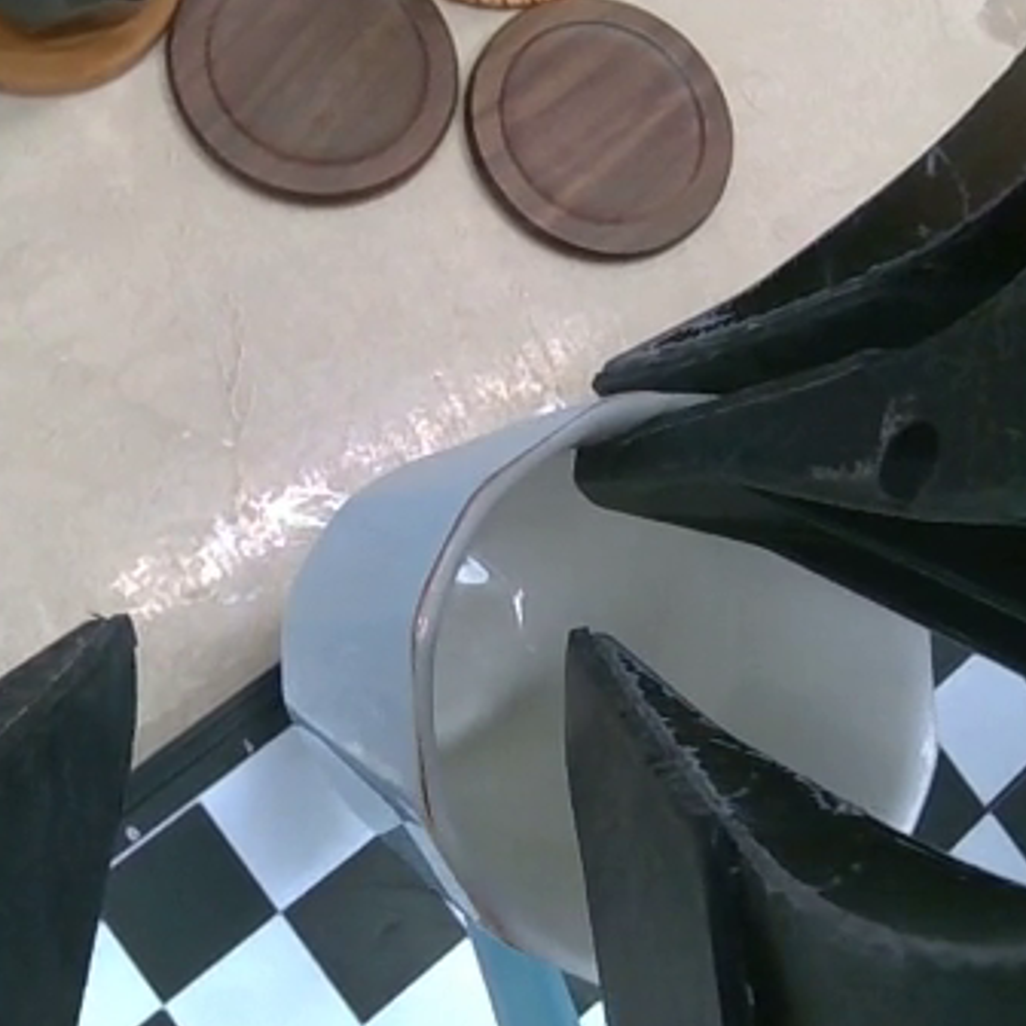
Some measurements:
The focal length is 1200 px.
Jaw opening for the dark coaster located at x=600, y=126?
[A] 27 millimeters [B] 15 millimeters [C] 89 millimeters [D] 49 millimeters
C

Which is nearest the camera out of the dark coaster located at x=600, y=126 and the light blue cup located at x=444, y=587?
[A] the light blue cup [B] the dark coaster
A

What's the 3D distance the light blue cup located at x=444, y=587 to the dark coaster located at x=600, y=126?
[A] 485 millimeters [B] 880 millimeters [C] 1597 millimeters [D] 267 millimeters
D

